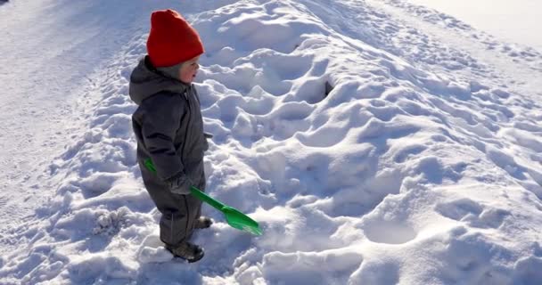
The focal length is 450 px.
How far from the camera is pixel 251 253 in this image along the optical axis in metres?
3.06

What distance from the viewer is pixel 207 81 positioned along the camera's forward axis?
5105 mm

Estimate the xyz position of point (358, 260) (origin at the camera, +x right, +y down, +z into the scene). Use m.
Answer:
(0.55, 0.74, 2.86)

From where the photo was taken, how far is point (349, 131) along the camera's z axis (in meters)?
4.05

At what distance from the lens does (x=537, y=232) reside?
9.14 feet

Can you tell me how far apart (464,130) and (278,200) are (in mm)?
2269

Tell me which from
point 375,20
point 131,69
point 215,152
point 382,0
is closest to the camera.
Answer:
point 215,152

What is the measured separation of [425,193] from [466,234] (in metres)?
0.49

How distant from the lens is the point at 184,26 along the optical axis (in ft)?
8.62

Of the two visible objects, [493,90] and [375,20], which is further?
[375,20]

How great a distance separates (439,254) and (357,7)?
24.4ft

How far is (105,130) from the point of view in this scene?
4457mm

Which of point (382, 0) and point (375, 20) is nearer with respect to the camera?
point (375, 20)

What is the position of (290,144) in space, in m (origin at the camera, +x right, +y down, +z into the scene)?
(0.17, 0.02, 4.06)

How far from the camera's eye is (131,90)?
8.70 ft

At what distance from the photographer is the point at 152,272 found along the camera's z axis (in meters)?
2.95

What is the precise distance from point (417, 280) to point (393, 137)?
149 cm

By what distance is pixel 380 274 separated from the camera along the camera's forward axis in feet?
8.95

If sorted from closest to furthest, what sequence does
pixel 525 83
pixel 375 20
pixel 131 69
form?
pixel 131 69 < pixel 525 83 < pixel 375 20

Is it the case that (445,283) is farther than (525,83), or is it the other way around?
(525,83)

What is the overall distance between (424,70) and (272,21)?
2.30 metres

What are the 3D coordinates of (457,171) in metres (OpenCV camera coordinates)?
(1.39, 0.22, 3.37)

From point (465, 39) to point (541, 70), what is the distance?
4.99 ft
